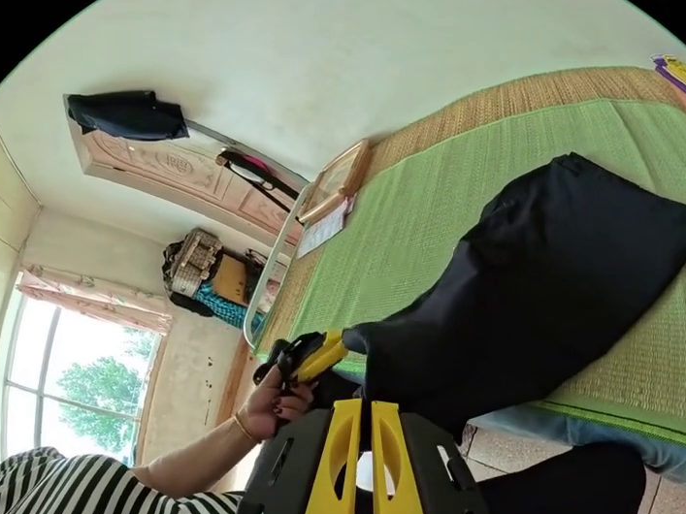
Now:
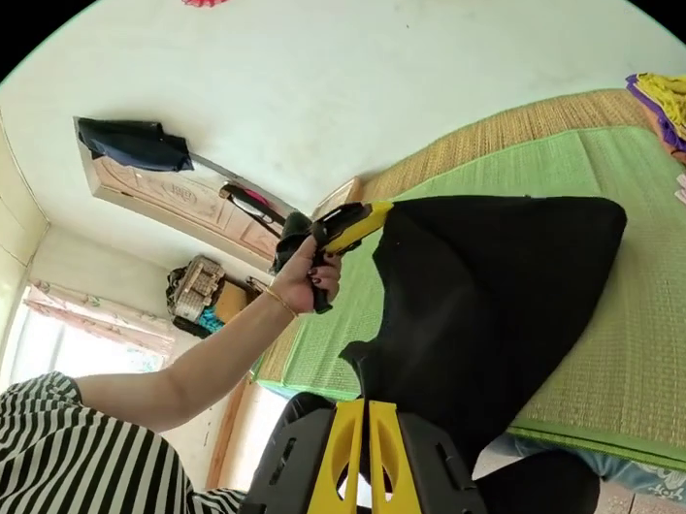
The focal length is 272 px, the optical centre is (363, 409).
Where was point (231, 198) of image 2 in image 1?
[229, 165]
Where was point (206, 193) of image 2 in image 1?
[202, 162]
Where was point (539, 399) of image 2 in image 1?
[596, 376]
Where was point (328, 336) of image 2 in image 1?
[335, 307]
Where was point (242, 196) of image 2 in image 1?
[240, 162]
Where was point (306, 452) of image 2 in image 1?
on the gripper
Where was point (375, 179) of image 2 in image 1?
[386, 141]
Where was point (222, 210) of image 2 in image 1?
[220, 179]
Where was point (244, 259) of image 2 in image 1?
[242, 230]
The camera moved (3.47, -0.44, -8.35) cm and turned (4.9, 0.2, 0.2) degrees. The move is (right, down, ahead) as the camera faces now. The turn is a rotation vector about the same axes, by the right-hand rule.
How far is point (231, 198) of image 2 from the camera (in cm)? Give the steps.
Match in image 1: (229, 165)
Lens distortion: too large to triangulate
Depth by eye ≈ 128.0 cm
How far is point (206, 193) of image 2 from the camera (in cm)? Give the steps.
Match in image 1: (202, 162)
Lens distortion: too large to triangulate
Depth by eye ≈ 137.5 cm
